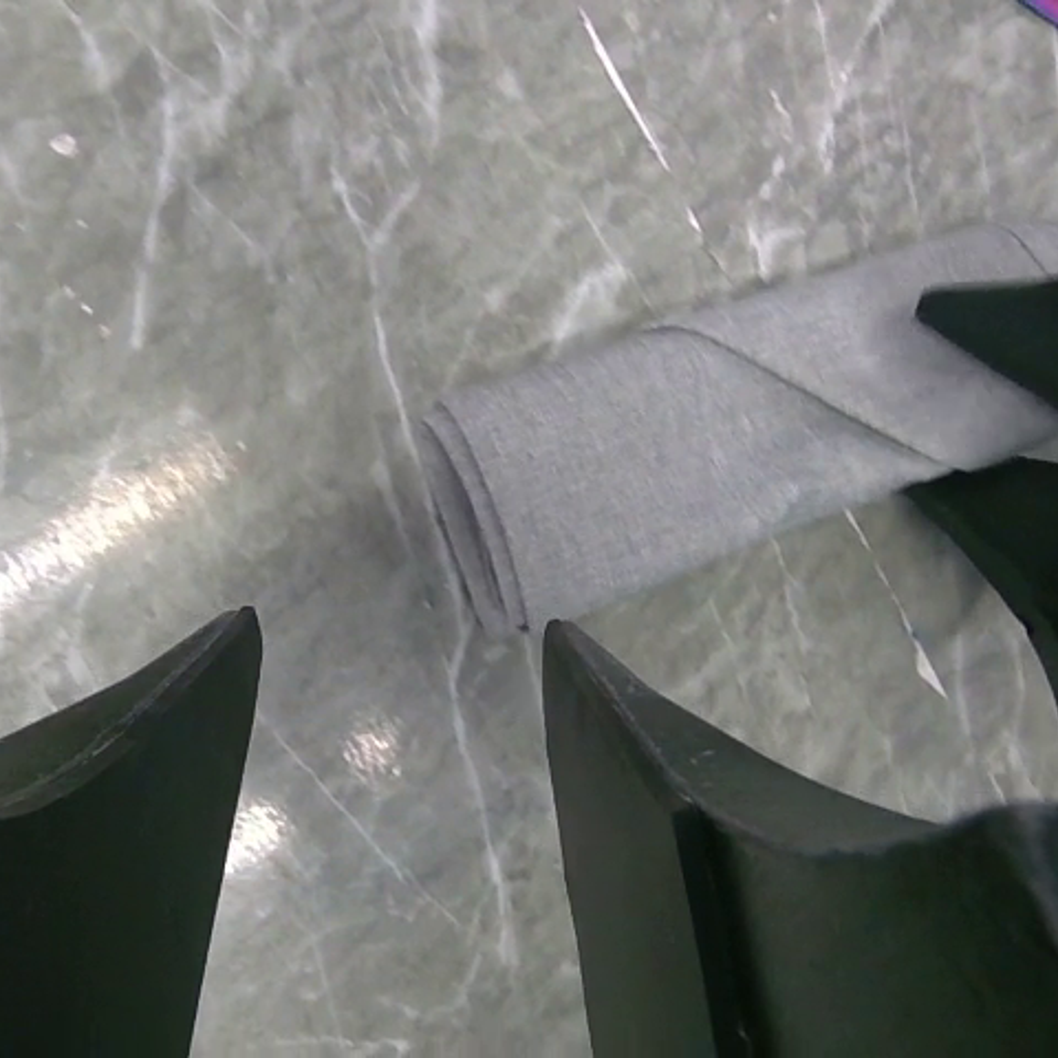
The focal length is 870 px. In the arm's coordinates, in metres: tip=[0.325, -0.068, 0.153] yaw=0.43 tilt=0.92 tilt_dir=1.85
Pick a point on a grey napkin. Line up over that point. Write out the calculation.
Grey napkin: at (596, 474)
Where the gripper would land: (335, 598)
Error right in the image ≈ 0.077 m
Error up in the image ≈ 0.041 m
Image right, in the arm's axes = (cos(yaw), sin(yaw)) = (cos(0.43), sin(0.43)) = (0.909, 0.417)
Image up, in the arm's axes = (-sin(yaw), cos(yaw)) = (-0.417, 0.909)
Move = error right × image right + error up × image up = 0.077 × (0.909, 0.417) + 0.041 × (-0.417, 0.909) = (0.053, 0.069) m
New position = tip + move = (0.325, -0.068) + (0.053, 0.069) = (0.378, 0.001) m
Length of the move = √(0.053² + 0.069²) = 0.087 m
Lined up before the move (within 0.02 m)? 0.087 ≥ 0.02, so no
